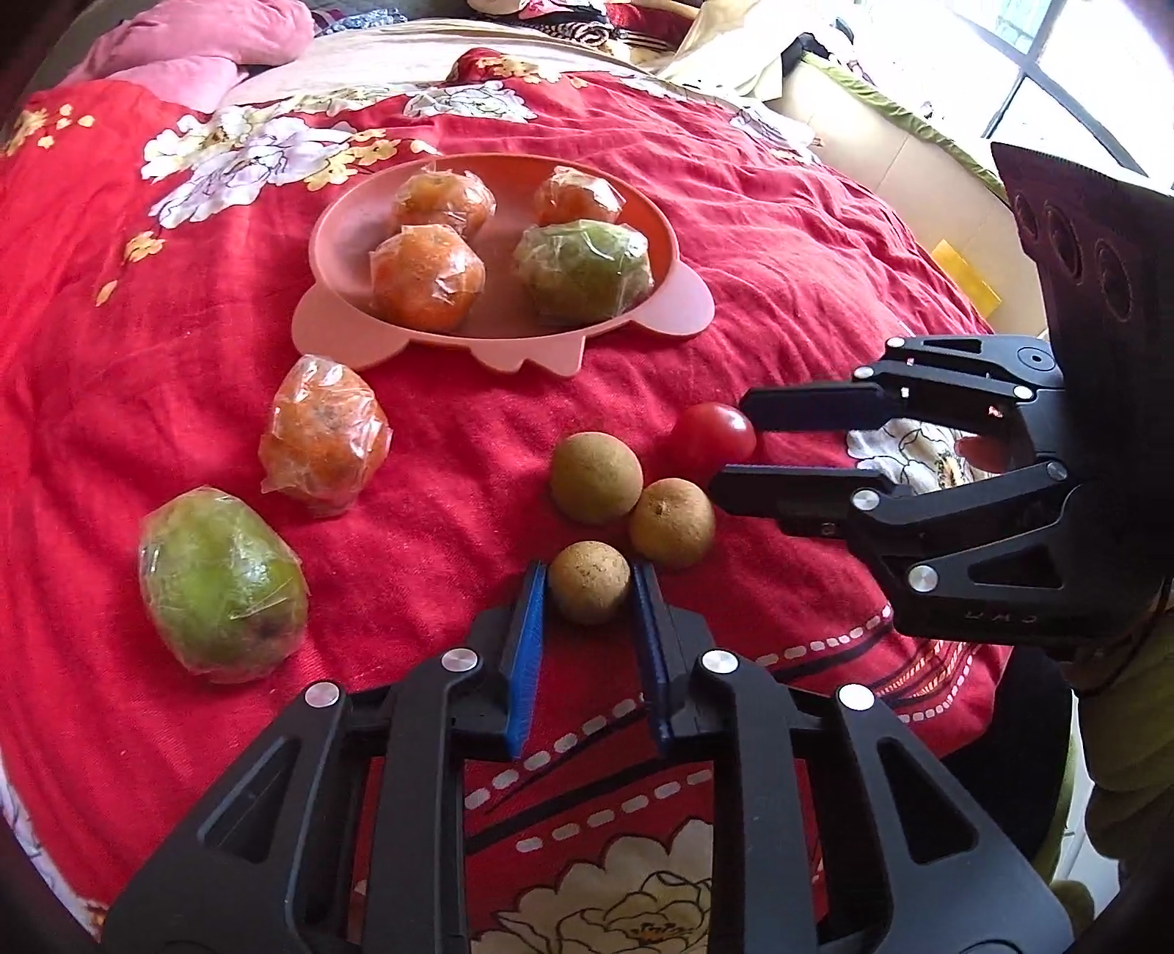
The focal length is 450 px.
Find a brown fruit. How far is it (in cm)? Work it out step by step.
Position in the image: (589, 584)
Edges: (589, 541), (589, 625)
Span in pixels = 625 - 541 = 84 px
True span ≈ 2.2 cm
Distance = focal length * true span / span in pixels = 450 * 2.2 / 84 = 11.8 cm
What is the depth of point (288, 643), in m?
0.087
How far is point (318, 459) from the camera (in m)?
0.101
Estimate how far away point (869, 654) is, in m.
0.126
